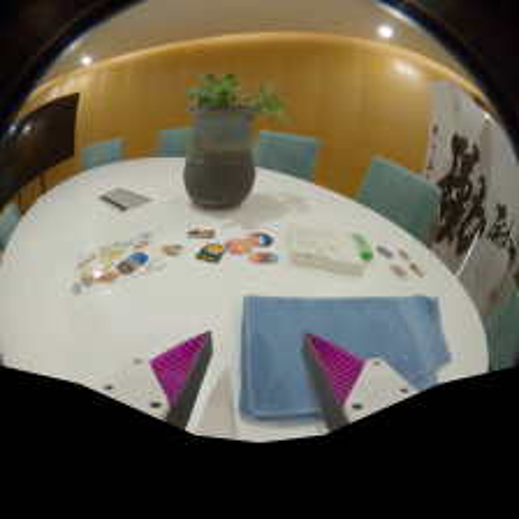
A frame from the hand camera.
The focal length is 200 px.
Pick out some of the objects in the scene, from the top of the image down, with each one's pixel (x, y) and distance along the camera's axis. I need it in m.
- green plant: [212, 93]; 0.326 m
- teal chair: [172, 142]; 1.426 m
- teal chair: [288, 154]; 1.287 m
- dark ceramic vase: [218, 174]; 0.454 m
- teal chair: [388, 188]; 0.927 m
- gray notebook: [121, 200]; 0.564 m
- round sticker: [256, 239]; 0.440 m
- round sticker: [237, 246]; 0.412 m
- white box: [306, 246]; 0.385 m
- round sticker: [267, 258]; 0.390 m
- sticker sheet: [117, 262]; 0.325 m
- round sticker: [399, 272]; 0.402 m
- blue towel: [404, 332]; 0.247 m

